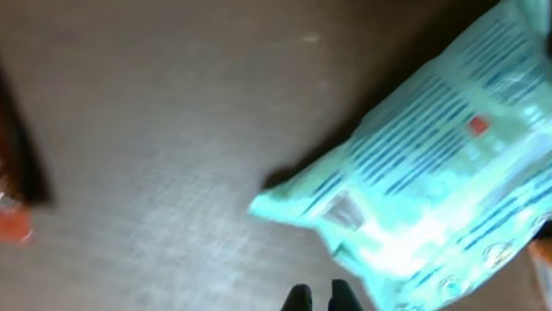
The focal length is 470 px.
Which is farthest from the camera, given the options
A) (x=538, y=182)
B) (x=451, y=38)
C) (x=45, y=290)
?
(x=45, y=290)

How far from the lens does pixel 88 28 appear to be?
179 millimetres

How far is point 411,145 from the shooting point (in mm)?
152

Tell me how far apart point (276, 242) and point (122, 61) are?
0.093 metres

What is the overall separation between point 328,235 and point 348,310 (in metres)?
0.092

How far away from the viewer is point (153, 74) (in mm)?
181

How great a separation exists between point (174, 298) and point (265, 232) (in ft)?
0.167

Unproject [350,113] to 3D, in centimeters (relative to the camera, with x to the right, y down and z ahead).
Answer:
(2.9, -1.6, 17.9)

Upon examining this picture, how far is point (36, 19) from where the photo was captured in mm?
180

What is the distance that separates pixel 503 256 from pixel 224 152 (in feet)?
0.357

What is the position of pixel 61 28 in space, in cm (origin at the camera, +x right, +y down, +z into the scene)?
(-8.0, -4.8, 18.0)

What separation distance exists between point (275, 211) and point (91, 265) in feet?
0.283

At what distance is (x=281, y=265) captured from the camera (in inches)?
7.78

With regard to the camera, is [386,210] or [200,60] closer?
[386,210]

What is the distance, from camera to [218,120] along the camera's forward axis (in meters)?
0.184

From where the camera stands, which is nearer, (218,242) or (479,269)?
(479,269)

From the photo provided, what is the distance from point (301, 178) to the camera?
0.172 metres

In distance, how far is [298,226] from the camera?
19.2 centimetres

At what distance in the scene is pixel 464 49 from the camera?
149 mm

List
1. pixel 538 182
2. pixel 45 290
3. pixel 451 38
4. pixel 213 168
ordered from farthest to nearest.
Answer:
pixel 45 290 → pixel 213 168 → pixel 451 38 → pixel 538 182

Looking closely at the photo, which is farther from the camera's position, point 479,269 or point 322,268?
point 322,268

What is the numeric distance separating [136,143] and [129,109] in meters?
0.014

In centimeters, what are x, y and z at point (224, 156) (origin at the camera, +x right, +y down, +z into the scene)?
(-2.0, 0.1, 18.8)
